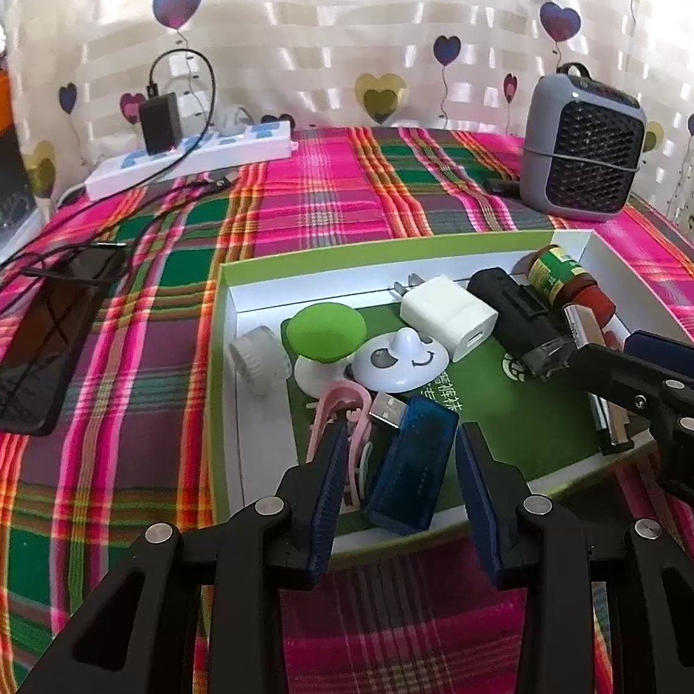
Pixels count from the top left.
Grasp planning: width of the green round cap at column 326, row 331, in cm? 3 cm
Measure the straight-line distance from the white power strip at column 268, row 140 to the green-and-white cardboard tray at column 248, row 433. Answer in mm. 320 mm
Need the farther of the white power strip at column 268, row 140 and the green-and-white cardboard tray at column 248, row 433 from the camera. the white power strip
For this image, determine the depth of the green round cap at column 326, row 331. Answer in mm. 153 mm
